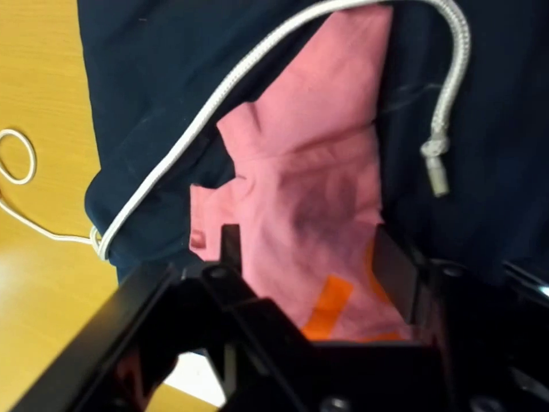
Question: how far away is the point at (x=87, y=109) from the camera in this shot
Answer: About 49.2cm from the camera.

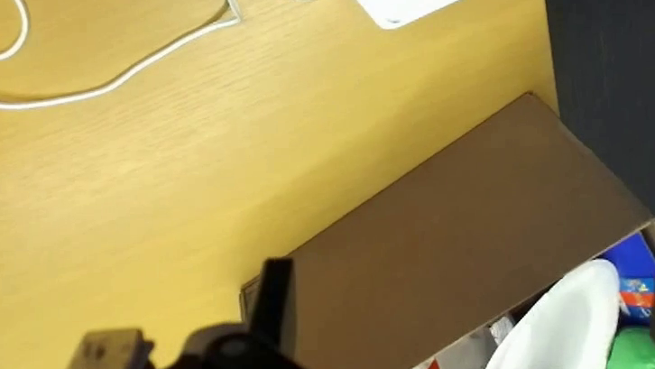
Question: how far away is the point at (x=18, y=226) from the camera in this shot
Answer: About 76.1cm from the camera.

